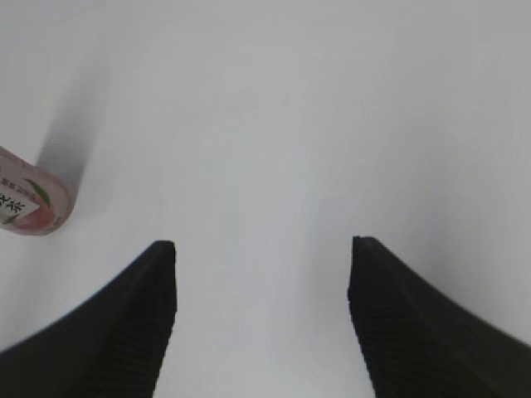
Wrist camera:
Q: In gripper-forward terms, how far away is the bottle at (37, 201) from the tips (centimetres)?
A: 22cm
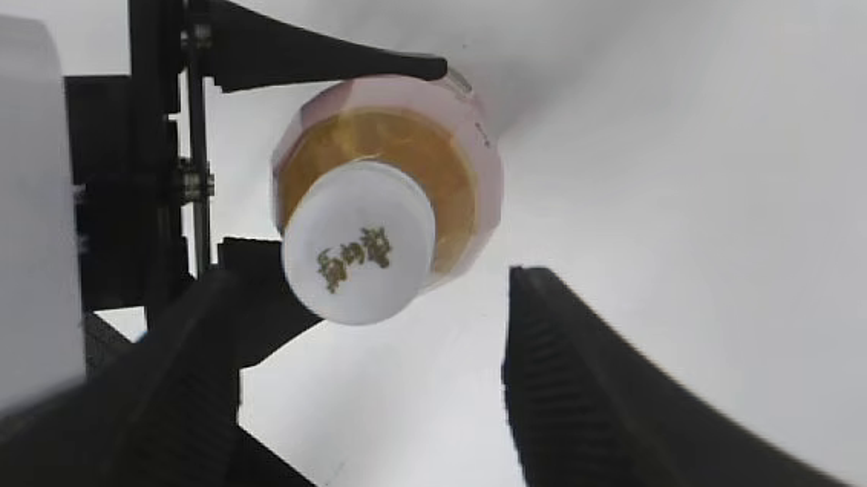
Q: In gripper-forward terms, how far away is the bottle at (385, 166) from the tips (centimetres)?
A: 6cm
